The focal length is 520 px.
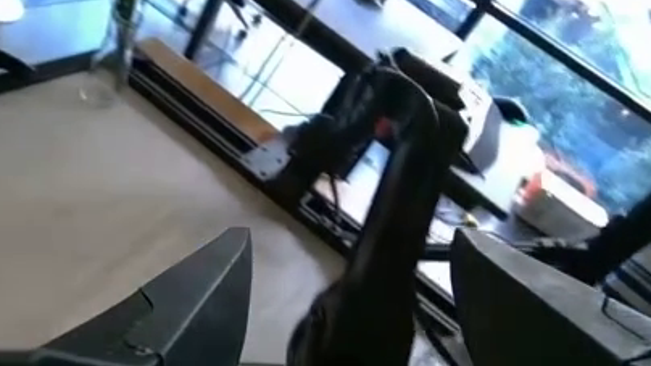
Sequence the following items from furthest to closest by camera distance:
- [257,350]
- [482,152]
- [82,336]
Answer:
[482,152]
[257,350]
[82,336]

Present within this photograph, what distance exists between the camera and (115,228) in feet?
1.983

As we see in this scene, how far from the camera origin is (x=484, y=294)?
3.14 inches

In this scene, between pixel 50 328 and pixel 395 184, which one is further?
pixel 50 328

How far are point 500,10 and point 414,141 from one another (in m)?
3.101

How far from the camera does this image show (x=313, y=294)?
0.709 metres

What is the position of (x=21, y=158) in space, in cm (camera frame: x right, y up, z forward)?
(-36.4, 2.9, 59.7)

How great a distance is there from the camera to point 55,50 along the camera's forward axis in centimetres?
218.7

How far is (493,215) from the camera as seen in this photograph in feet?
3.527

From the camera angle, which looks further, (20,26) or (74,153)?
(20,26)

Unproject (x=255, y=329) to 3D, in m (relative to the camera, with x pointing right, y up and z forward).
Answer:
(-0.083, -0.172, 0.616)

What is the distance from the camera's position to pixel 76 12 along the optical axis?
2.506 meters

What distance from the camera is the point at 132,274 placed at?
57.4cm

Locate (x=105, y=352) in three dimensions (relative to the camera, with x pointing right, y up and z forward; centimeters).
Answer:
(-2.5, -1.9, 5.7)

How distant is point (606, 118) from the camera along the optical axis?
3284 millimetres

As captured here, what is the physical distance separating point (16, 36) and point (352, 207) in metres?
1.998

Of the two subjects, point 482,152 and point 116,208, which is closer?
point 116,208

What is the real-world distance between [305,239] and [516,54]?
2.920 meters

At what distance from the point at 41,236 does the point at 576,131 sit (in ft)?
11.235

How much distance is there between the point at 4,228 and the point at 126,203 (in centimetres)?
14.6

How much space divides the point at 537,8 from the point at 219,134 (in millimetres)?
2893

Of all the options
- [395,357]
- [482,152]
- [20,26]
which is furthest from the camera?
[20,26]

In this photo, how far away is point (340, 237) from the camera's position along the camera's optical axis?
0.785 m
